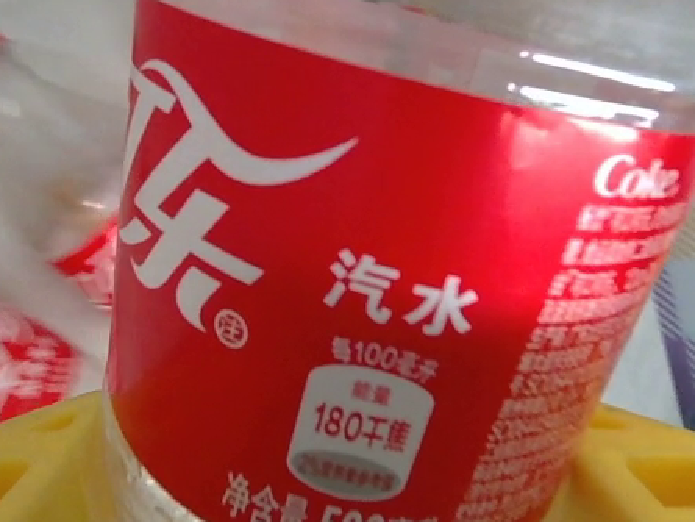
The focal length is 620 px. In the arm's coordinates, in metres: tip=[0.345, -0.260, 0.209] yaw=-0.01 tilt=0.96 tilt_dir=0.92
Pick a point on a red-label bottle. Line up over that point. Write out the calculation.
Red-label bottle: at (344, 333)
Going straight down, the gripper lands at: (52, 395)
Error right in the image ≈ -0.028 m, after correcting for the viewing angle (in raw pixels, the point is right of the landing spot)
Error up in the image ≈ 0.012 m
Image right, in the arm's axes = (cos(yaw), sin(yaw)) = (cos(-0.01), sin(-0.01)) = (1.000, -0.010)
Image up, in the arm's axes = (-sin(yaw), cos(yaw)) = (0.010, 1.000)
Move = error right × image right + error up × image up = -0.028 × (1.000, -0.010) + 0.012 × (0.010, 1.000) = (-0.028, 0.012) m
New position = tip + move = (0.345, -0.260) + (-0.028, 0.012) = (0.317, -0.248) m
Length of the move = √((-0.028)² + 0.012²) = 0.030 m
Lined up before moving (within 0.02 m)? 0.030 ≥ 0.02, so no
